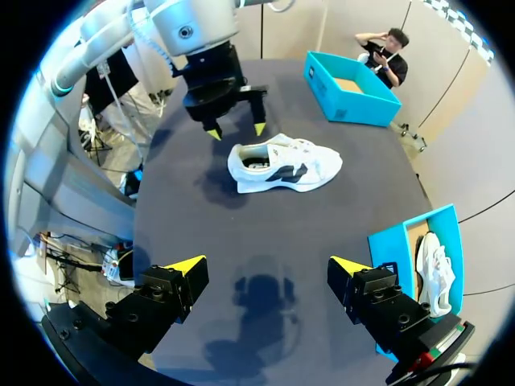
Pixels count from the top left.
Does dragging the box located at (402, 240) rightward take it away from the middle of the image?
Yes

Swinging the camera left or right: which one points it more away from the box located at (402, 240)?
Left

